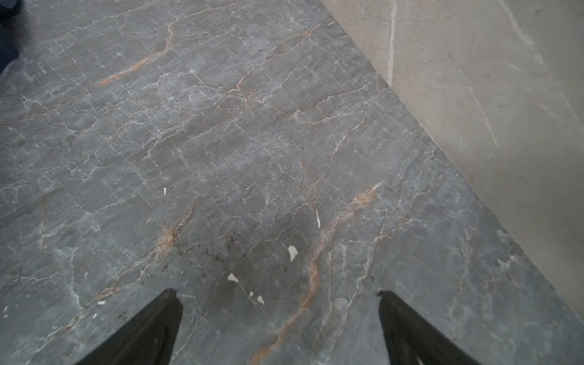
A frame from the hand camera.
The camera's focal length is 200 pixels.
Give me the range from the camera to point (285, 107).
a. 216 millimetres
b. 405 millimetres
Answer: a
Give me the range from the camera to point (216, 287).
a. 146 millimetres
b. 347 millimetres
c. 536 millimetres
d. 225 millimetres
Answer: a
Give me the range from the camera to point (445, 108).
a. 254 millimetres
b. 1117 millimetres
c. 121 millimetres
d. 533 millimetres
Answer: a
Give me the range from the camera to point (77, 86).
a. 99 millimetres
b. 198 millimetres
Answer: b
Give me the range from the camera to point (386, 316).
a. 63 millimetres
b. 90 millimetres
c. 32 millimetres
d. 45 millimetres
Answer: b
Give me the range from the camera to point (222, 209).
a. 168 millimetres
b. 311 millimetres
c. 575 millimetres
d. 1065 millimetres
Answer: a
